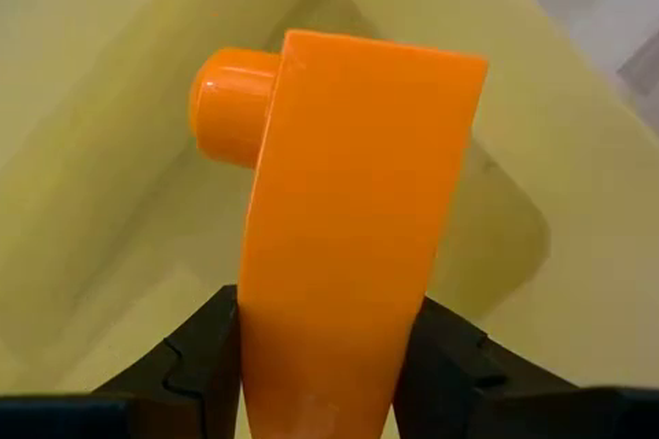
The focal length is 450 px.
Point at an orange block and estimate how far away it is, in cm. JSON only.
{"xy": [359, 131], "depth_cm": 8.1}
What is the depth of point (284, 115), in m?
0.083
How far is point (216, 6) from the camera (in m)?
0.154
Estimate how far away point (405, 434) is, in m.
0.083
